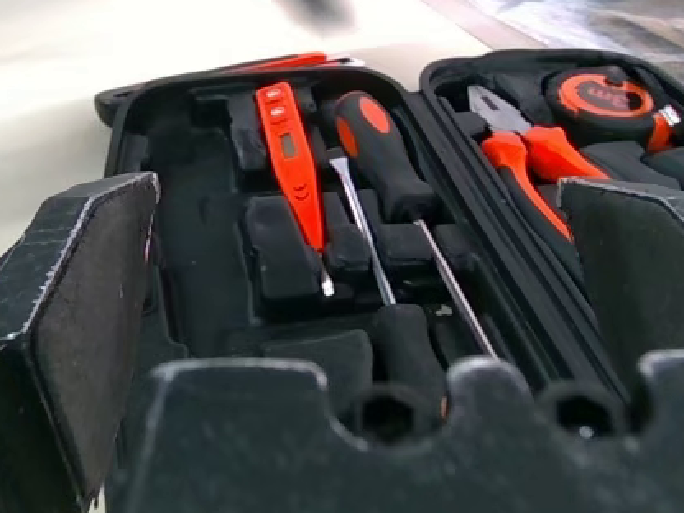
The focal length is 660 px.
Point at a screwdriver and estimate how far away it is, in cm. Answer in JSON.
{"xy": [369, 137], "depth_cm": 28.8}
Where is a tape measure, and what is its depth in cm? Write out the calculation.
Pixel: (596, 104)
Endpoints: (548, 101), (676, 113)
Span in pixels = √((676 − 548)² + (113 − 101)²) = 129 px
Real span ≈ 5.9 cm
Distance from the camera = focal length × real span / span in pixels = 660 × 5.9 / 129 = 30.2 cm
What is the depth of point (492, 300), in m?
0.224
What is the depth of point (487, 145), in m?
0.288
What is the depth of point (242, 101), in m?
0.303
